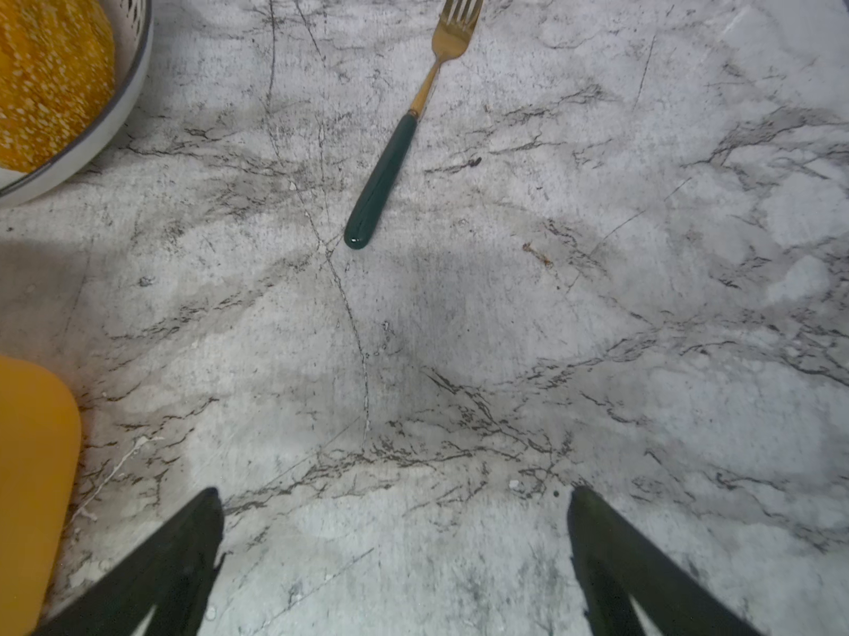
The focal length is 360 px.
Verify: TCP axis passes within 4 cm of the green-handled fork @ (383, 181).
Nope.
What is the forward (approach-axis) distance from the jaw tips to the green-handled fork @ (383, 181)?
14.8 cm.
